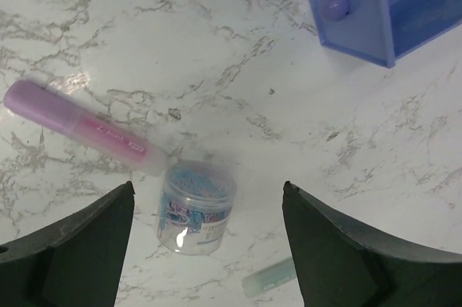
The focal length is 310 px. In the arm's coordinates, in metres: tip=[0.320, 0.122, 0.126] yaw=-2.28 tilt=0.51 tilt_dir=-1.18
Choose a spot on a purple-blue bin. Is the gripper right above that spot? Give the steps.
Purple-blue bin: pixel (368, 21)
Spot straight below the gripper: (172, 119)
Gap right in the picture: about 0.113 m
Gap up in the picture: about 0.074 m
Picture right, in the arm's axes = (cos(yaw), sin(yaw)) = (cos(-2.28), sin(-2.28)) = (-0.651, -0.759)
Picture up, in the arm's axes = (-sin(yaw), cos(yaw)) = (0.759, -0.651)
Move = gap right * picture right + gap up * picture up = 0.113 * (-0.651, -0.759) + 0.074 * (0.759, -0.651) = (-0.017, -0.134) m
New position = tip + move = (0.320, 0.122) + (-0.017, -0.134) = (0.303, -0.012) m
Length of the move = sqrt((-0.017)^2 + (-0.134)^2) = 0.135 m
Lined up (within 0.02 m)? 0.135 >= 0.02, so no
